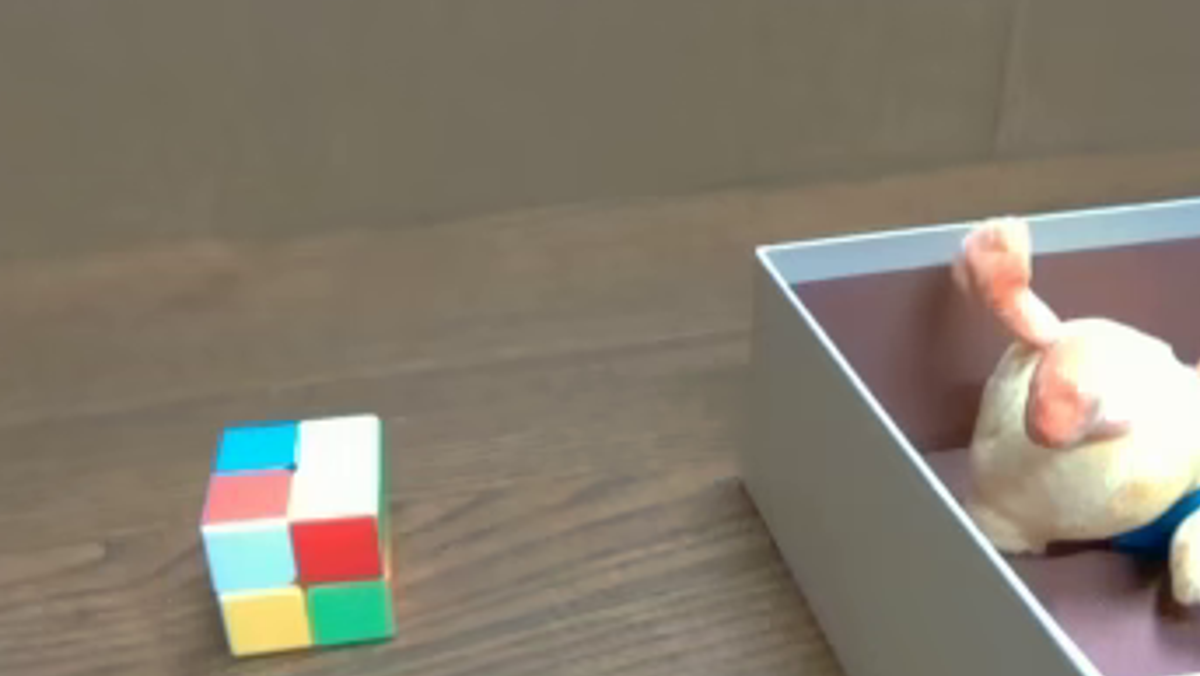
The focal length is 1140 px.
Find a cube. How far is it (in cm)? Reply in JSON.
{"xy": [292, 495], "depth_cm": 32.3}
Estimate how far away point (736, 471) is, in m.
0.412
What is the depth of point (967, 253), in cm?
33.9
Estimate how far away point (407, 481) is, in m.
0.411
